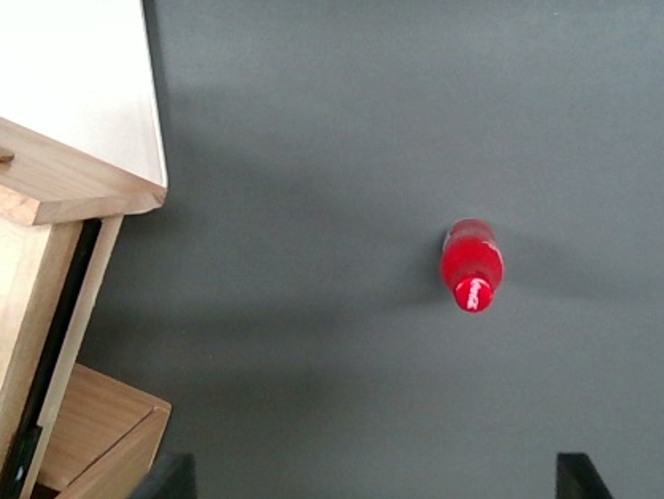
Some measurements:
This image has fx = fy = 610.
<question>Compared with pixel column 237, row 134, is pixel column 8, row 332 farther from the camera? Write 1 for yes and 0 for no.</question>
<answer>0</answer>
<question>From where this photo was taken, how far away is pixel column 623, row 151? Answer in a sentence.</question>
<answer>That's 0.558m.</answer>
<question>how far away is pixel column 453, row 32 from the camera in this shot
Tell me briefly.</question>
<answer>Around 0.568m.</answer>
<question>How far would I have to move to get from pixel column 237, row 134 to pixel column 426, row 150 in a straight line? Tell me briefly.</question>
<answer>Close to 0.190m.</answer>
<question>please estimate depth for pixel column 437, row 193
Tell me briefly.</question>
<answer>Looks like 0.602m.</answer>
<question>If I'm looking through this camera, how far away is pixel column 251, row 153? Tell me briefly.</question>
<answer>Around 0.631m.</answer>
